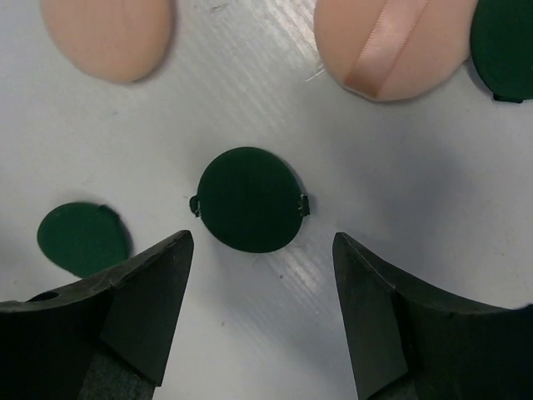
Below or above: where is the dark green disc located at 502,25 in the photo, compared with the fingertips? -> In the photo, the dark green disc located at 502,25 is above the fingertips.
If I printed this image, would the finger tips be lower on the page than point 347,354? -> No.
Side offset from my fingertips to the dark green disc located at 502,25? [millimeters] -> For the dark green disc located at 502,25: 83 mm right.
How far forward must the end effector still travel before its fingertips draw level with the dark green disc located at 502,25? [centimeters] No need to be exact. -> 3 cm from the fingertips.
